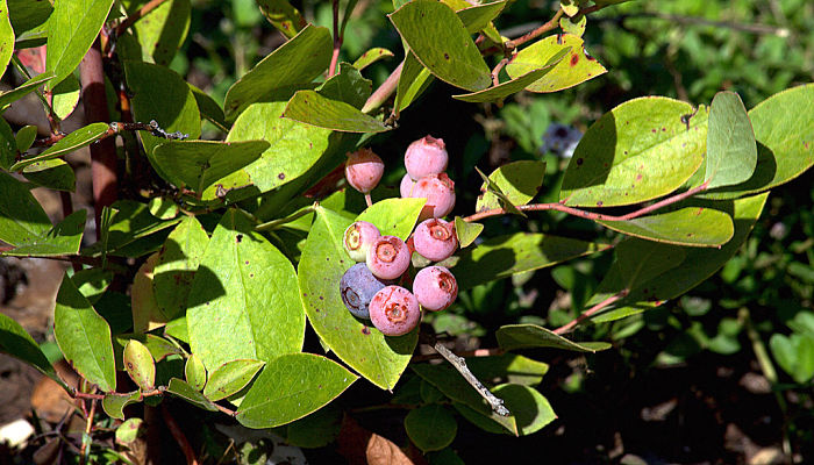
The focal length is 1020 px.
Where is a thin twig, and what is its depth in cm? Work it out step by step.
Location: (587, 213)
Edges: (464, 217), (708, 185)
Size in the image = √((708 - 464)² + (217 - 185)²) = 246 px
True size ≈ 5.0 cm
Distance from the camera = focal length · true size / size in the image = 1020 · 5.0 / 246 = 20.7 cm
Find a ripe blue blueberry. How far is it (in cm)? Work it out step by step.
Location: (359, 290)
Edges: (359, 263), (359, 317)
Size in the image = 317 - 263 = 54 px
True size ≈ 1.1 cm
Distance from the camera = focal length · true size / size in the image = 1020 · 1.1 / 54 = 20.8 cm
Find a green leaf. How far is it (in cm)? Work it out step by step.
Location: (336, 314)
Edges: (311, 228), (387, 388)
Size in the image = √((387 - 311)² + (388 - 228)²) = 177 px
True size ≈ 3.5 cm
Distance from the camera = focal length · true size / size in the image = 1020 · 3.5 / 177 = 20.2 cm
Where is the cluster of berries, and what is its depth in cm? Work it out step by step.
Location: (395, 252)
Edges: (388, 334), (421, 138)
Size in the image = √((421 - 388)² + (334 - 138)²) = 199 px
True size ≈ 3.8 cm
Distance from the camera = focal length · true size / size in the image = 1020 · 3.8 / 199 = 19.5 cm
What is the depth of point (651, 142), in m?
0.218
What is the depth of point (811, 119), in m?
0.217
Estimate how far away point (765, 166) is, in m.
0.221
